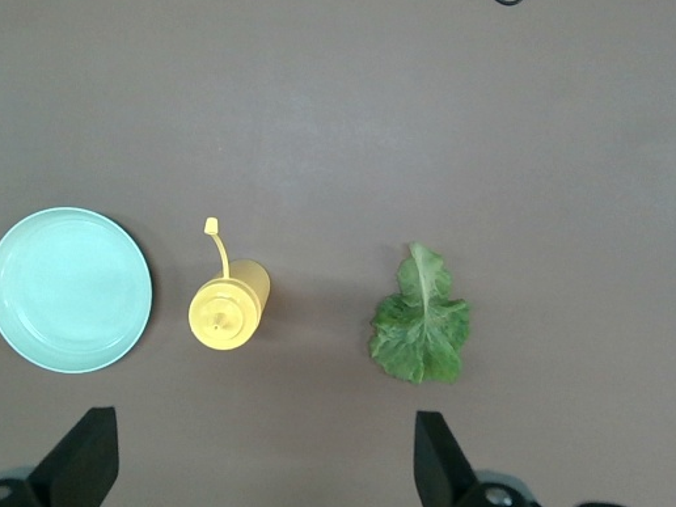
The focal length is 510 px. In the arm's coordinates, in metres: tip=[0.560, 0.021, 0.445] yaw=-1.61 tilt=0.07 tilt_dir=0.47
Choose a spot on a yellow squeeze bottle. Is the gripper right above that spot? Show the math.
Yellow squeeze bottle: pixel (227, 308)
Spot straight below the gripper: (305, 269)
Gap right in the picture ≈ -0.064 m
Gap up in the picture ≈ -0.015 m
Picture right, in the arm's axes = (cos(yaw), sin(yaw)) = (cos(-1.61), sin(-1.61)) = (-0.039, -0.999)
Picture up, in the arm's axes = (-sin(yaw), cos(yaw)) = (0.999, -0.039)
Move = gap right * picture right + gap up * picture up = -0.064 * (-0.039, -0.999) + (-0.015) * (0.999, -0.039) = (-0.012, 0.065) m
Target = tip + move = (0.560, 0.021) + (-0.012, 0.065) = (0.548, 0.086) m
Length of the move = sqrt((-0.012)^2 + 0.065^2) = 0.066 m
Lined up (within 0.02 m)? 0.066 >= 0.02, so no
